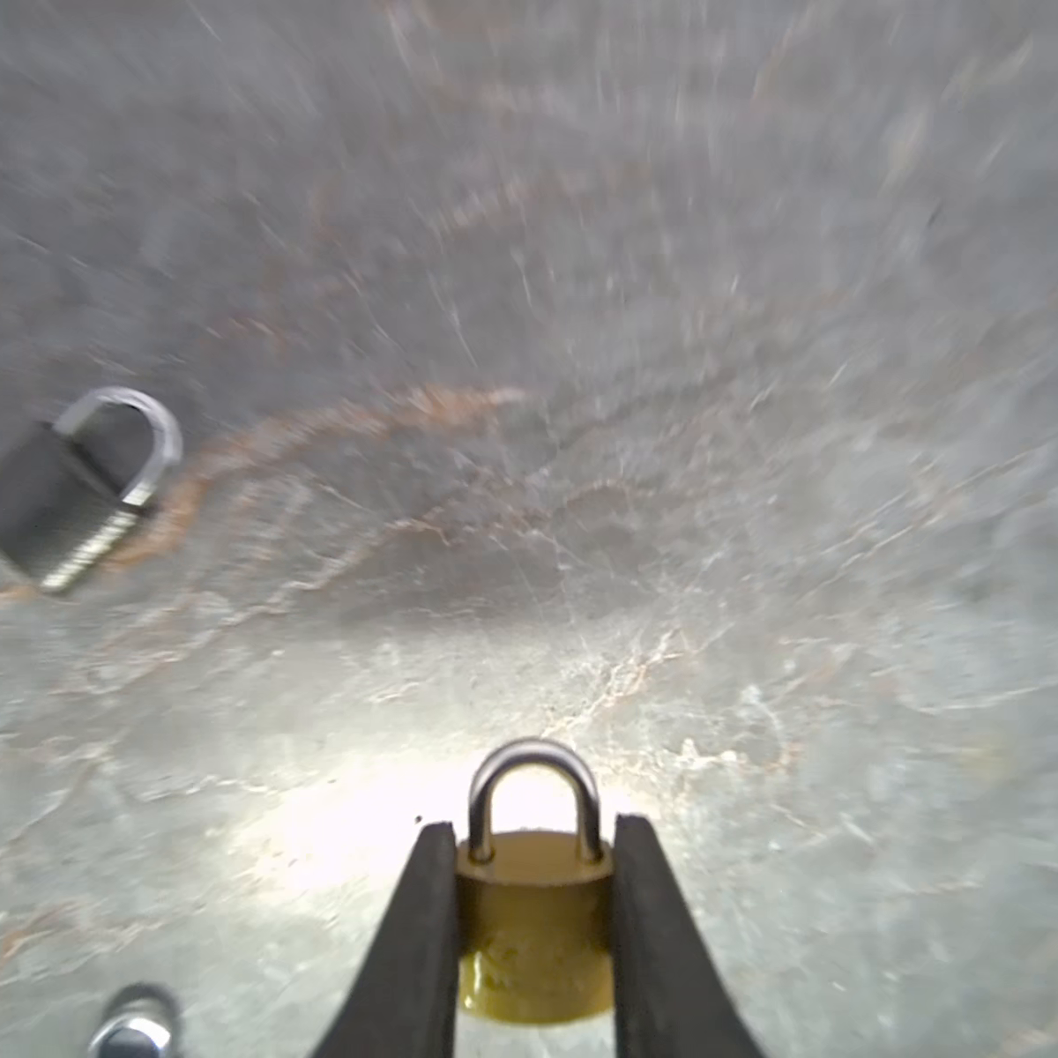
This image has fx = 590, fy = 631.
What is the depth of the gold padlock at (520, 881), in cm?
7.8
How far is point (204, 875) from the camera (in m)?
0.166
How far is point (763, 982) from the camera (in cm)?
18.8
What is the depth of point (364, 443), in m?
0.168
